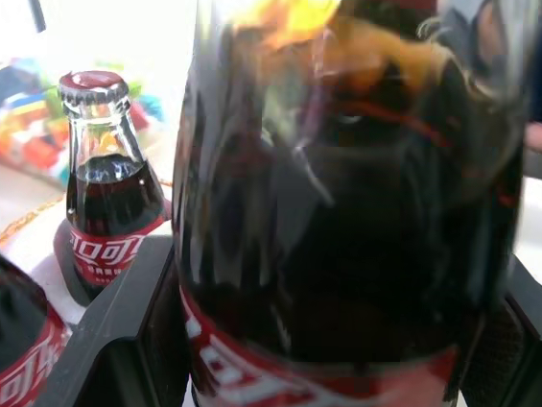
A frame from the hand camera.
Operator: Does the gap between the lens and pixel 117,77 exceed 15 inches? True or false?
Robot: False.
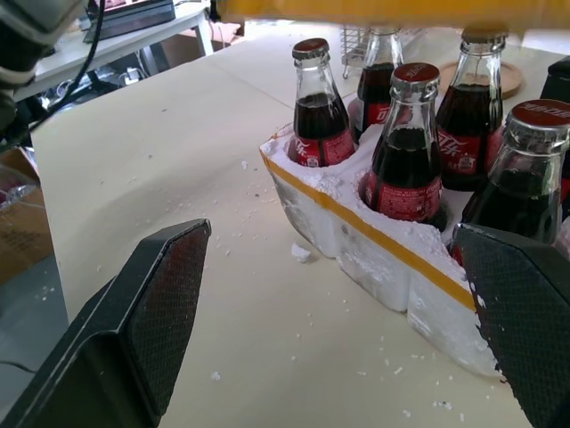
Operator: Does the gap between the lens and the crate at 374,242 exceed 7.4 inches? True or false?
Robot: True.
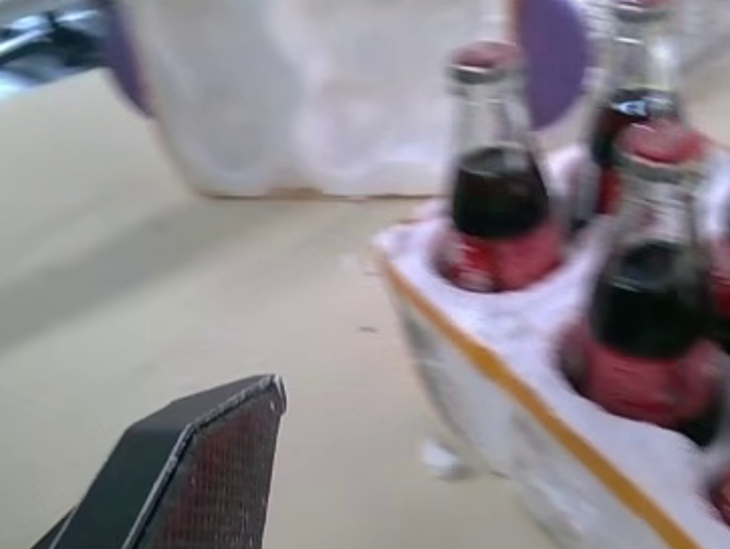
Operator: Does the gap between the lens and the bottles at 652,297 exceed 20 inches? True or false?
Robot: False.
